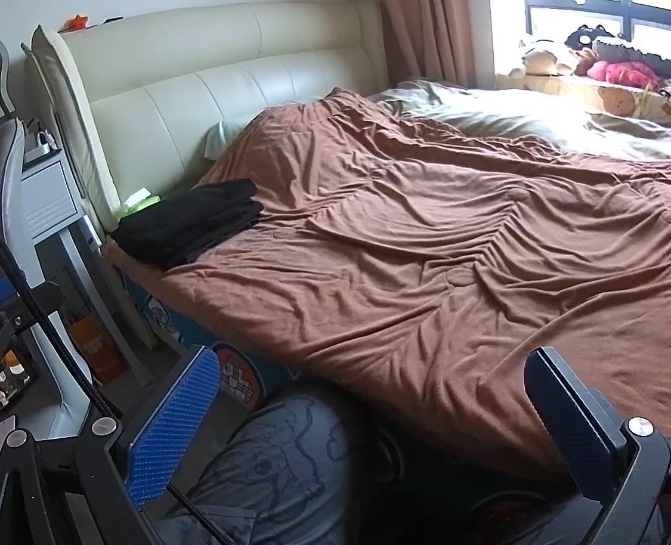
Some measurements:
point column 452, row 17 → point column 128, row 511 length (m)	1.869
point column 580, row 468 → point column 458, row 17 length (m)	1.843
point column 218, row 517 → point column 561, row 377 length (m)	0.189
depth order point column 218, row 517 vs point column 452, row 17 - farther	point column 452, row 17
